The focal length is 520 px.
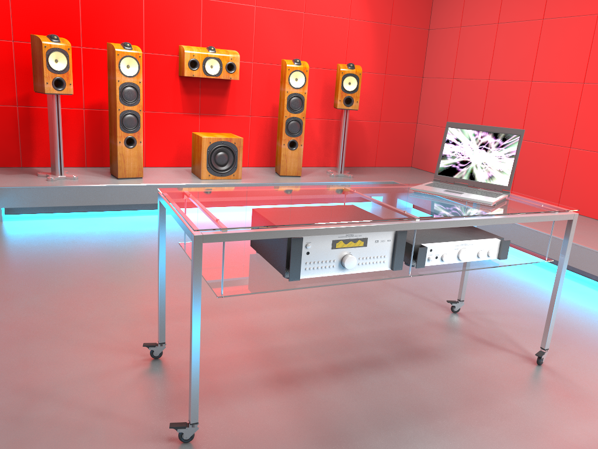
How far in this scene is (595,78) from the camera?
3.92 meters

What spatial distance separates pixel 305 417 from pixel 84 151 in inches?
140

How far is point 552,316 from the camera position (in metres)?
2.17

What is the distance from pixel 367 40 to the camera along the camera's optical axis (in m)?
5.34

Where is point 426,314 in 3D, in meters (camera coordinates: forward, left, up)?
(2.66, -0.66, -0.46)

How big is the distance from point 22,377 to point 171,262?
1311mm

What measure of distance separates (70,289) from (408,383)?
1.74 m

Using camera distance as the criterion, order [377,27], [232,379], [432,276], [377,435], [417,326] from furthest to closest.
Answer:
[377,27]
[432,276]
[417,326]
[232,379]
[377,435]

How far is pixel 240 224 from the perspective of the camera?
1502 millimetres

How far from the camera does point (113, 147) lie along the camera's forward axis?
4160 millimetres

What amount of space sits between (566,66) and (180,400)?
3.93 meters

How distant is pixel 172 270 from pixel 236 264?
1330 mm

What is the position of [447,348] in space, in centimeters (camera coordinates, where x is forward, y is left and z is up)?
(232, -66, -56)

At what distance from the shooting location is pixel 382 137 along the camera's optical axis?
573cm

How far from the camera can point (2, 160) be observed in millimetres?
4261

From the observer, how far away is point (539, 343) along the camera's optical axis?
2434 millimetres

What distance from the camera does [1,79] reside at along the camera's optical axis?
4.11 m

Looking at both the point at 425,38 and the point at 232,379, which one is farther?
the point at 425,38

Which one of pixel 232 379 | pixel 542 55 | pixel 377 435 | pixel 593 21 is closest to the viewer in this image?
pixel 377 435

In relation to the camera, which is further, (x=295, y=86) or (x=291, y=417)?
(x=295, y=86)

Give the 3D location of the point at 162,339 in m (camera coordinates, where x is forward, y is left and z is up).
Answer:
(2.03, 0.54, -0.45)

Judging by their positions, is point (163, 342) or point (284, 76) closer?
point (163, 342)

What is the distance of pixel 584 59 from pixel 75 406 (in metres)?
4.17
